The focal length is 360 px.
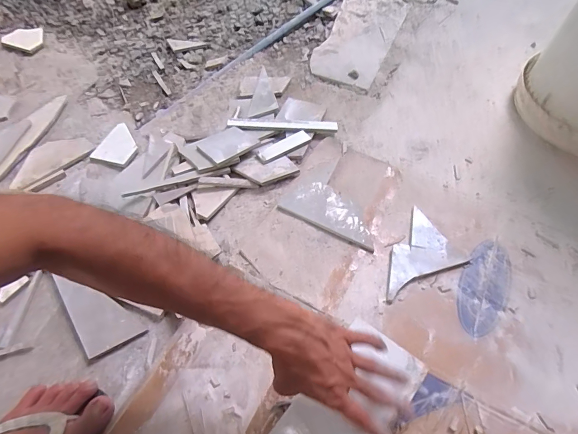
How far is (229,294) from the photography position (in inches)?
13.76

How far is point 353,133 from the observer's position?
78.3cm

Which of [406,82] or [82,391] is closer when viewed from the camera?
[82,391]

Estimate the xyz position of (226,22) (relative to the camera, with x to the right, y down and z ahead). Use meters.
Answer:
(-0.188, -0.583, 1.093)

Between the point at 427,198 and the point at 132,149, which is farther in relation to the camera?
the point at 132,149

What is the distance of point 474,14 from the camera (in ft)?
3.343

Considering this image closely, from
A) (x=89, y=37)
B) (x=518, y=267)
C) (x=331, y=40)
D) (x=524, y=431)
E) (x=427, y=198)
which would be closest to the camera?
(x=524, y=431)

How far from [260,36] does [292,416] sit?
3.247ft

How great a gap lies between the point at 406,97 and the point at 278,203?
0.421 meters

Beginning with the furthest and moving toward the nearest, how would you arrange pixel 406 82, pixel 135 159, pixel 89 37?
pixel 89 37 > pixel 406 82 > pixel 135 159

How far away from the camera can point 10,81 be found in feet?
3.027

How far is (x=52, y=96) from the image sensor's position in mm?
872

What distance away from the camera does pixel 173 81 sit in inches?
37.04

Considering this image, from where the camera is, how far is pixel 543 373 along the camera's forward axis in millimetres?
497

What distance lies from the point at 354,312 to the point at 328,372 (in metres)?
0.172

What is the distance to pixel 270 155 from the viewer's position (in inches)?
28.69

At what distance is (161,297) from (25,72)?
0.949 meters

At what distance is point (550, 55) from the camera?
715mm

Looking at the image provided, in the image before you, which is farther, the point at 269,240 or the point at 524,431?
the point at 269,240

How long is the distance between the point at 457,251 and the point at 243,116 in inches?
20.12

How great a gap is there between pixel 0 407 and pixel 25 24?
3.475 feet

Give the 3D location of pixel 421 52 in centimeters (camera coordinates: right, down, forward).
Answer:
(34.1, -42.3, 94.1)

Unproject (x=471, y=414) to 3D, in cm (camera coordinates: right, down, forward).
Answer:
(23.7, 25.6, 46.5)
